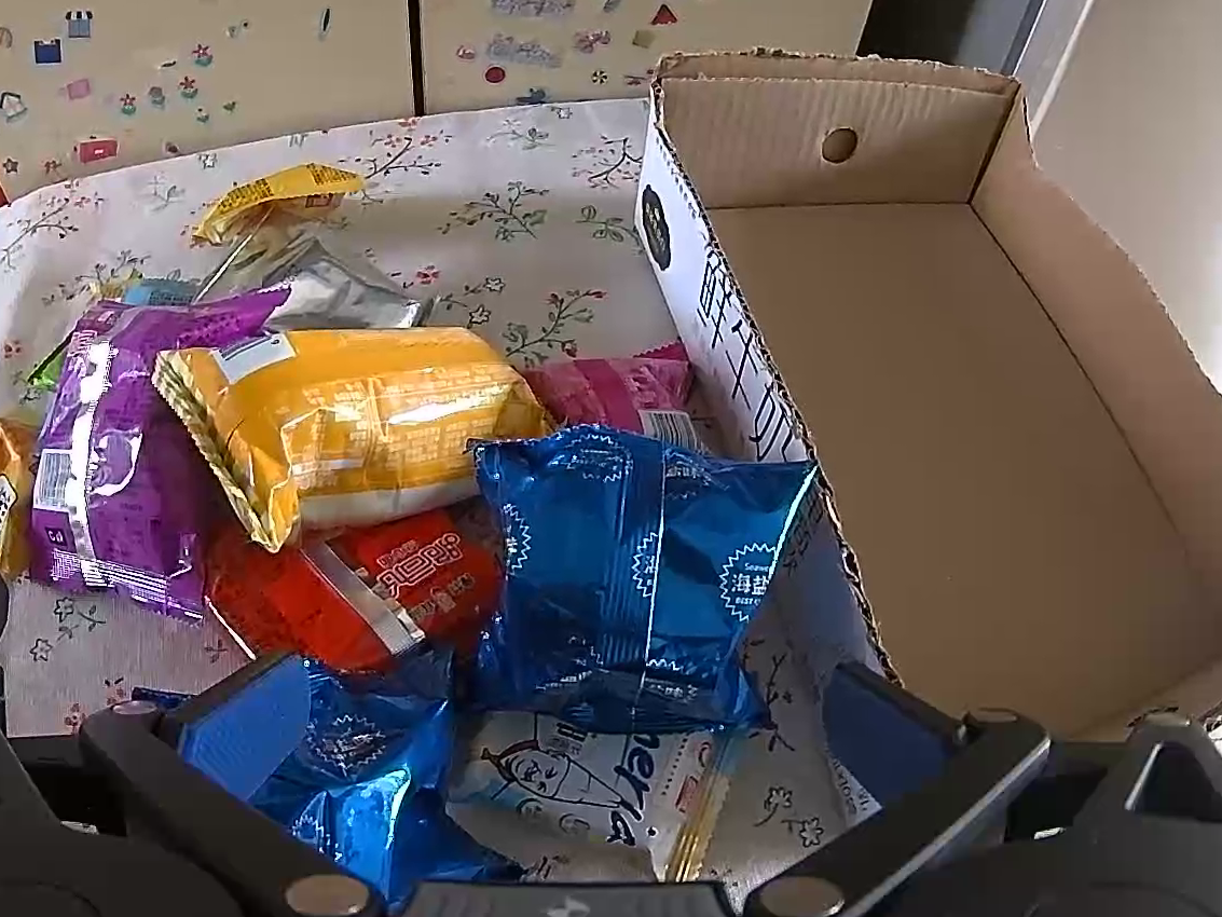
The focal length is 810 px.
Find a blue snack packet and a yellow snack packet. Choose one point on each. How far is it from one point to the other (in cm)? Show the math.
Blue snack packet: pixel (641, 549), depth ~ 18.5 cm
Yellow snack packet: pixel (323, 427), depth ~ 20.0 cm
Offset across the image ~ 8.5 cm
Depth offset = 20.0 - 18.5 = 1.5 cm
Straight-line distance = sqrt(offset across the image**2 + depth offset**2) = sqrt(8.5**2 + 1.5**2) = 8.6 cm
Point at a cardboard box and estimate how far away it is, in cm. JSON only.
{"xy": [1060, 535], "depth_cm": 27.0}
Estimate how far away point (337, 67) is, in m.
0.37
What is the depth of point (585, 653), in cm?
18.3
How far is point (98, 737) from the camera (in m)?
0.07
